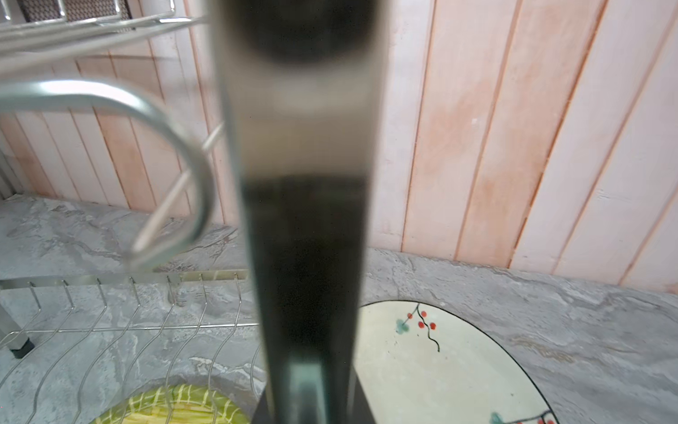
Is the spot at 623,237 more remote from the camera than the spot at 83,177? Yes or no? -> No.
I'd like to know the distance between the spot at 647,257 and the spot at 36,183. I need it in millimetres. -> 977
Are the camera and the spot at 647,257 separated by more than 930 millimeters? Yes or no? -> No.
Camera-to-spot at 325,416 range in millimetres? -> 66
Any idea how far the spot at 83,177 is from the spot at 623,237 in millimetres? -> 809
What's the camera's distance to the spot at 495,112 in millimetres? -> 338
I need to know: is the spot at 36,183 nearer the camera than the spot at 556,167 is? Yes or no? -> No.
